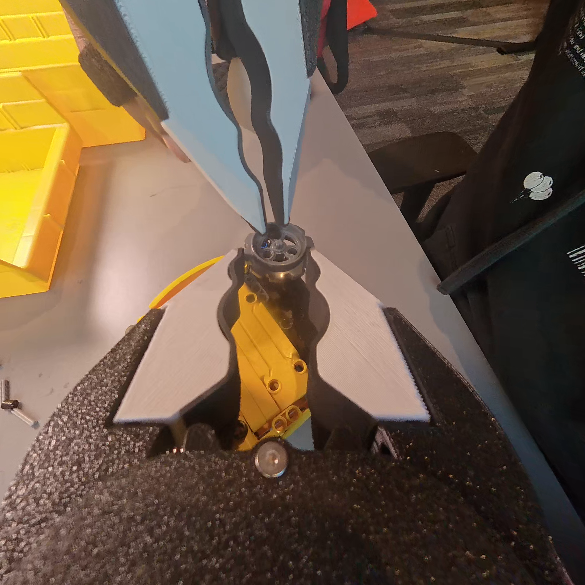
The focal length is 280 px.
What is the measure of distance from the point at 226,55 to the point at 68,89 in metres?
0.30

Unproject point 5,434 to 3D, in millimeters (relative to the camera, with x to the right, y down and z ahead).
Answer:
(-229, 113, 219)

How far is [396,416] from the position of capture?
6.6 cm

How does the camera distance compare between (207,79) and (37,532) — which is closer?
(37,532)

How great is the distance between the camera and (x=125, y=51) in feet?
0.27

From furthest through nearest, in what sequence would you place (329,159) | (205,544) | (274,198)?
(329,159)
(274,198)
(205,544)

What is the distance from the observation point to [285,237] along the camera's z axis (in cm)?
15.7

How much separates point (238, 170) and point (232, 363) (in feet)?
0.26

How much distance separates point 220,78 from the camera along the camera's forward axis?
32.9cm

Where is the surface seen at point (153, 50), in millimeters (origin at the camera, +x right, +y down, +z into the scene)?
(-45, -78, 85)

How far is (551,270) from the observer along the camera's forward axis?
195mm

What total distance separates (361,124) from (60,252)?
1611 millimetres

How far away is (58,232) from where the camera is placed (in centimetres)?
27.1

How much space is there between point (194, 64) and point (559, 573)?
5.87 inches

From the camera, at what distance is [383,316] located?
0.309 ft

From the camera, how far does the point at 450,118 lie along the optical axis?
1.53 metres

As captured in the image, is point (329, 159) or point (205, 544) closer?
point (205, 544)

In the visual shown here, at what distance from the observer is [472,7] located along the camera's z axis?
6.985ft

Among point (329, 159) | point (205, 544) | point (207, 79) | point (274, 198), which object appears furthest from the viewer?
point (329, 159)

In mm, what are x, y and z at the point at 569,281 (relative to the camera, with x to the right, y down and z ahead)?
(175, -7, 187)

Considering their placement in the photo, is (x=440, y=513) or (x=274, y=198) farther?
(x=274, y=198)

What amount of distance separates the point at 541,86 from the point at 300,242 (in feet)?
0.59

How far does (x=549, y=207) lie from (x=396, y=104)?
5.853 feet
